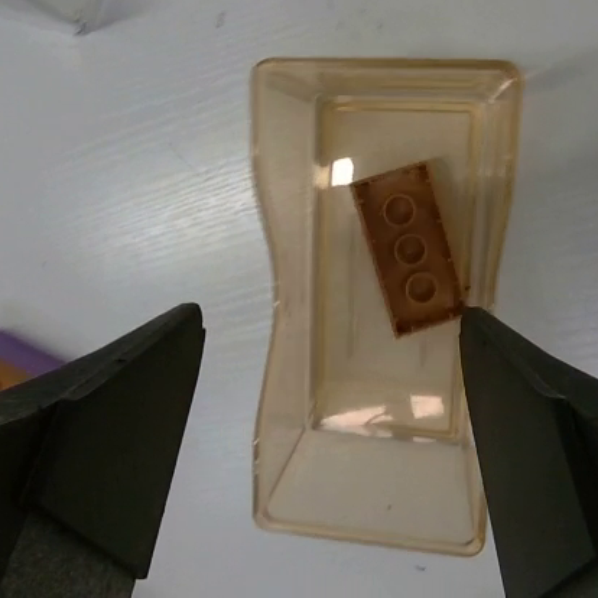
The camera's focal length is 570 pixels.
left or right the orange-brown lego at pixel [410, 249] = right
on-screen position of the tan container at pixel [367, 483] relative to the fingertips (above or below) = below
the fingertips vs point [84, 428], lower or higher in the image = higher
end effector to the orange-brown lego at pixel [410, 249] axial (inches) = 2.5
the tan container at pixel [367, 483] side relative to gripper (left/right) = right
